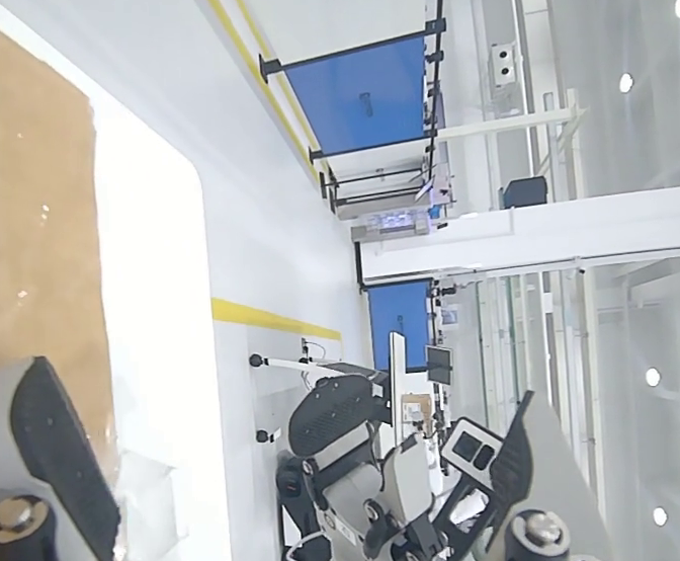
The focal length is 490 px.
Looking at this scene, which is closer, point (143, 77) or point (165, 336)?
point (165, 336)

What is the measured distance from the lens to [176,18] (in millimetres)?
2190

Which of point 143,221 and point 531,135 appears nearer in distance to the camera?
point 143,221

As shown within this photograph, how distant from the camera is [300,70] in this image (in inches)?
136.37

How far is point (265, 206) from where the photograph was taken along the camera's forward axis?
10.439 feet

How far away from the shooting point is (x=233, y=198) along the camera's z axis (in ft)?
8.604

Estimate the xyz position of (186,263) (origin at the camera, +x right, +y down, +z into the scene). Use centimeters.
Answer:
(-17.6, -2.1, 55.8)

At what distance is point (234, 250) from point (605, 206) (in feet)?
17.810

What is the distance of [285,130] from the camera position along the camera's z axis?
391.7cm

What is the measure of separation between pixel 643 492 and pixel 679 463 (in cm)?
77.7

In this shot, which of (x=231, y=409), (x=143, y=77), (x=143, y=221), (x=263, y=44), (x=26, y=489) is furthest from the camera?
(x=263, y=44)

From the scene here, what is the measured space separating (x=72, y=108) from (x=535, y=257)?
691.4 cm

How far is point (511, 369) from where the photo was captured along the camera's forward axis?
24.691 ft

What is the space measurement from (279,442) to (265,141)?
1950mm

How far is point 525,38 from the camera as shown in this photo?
7.338m

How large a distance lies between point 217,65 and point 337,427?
8.756 feet

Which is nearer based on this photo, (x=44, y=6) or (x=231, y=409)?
(x=44, y=6)

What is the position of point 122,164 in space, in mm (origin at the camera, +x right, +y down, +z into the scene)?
(-199, -107, 450)

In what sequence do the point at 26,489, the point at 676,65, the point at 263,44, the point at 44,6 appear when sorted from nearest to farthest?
the point at 26,489, the point at 44,6, the point at 263,44, the point at 676,65

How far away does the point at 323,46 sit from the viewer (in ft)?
10.613

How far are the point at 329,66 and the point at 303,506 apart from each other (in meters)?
2.773

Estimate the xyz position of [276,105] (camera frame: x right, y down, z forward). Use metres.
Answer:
(-0.459, -1.230, 3.698)

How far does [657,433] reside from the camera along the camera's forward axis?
6914mm
